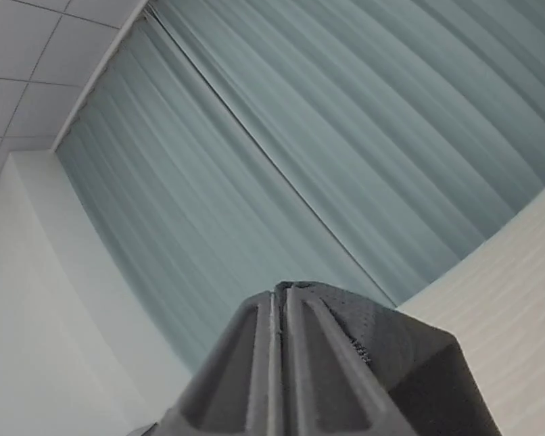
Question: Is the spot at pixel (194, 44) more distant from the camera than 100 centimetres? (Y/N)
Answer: Y

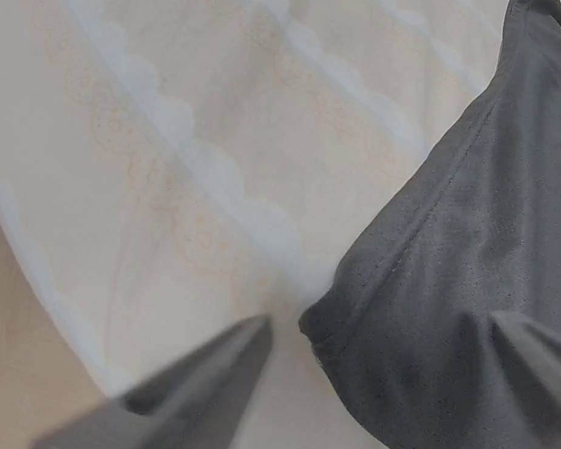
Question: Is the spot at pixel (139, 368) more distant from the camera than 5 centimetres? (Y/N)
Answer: Y

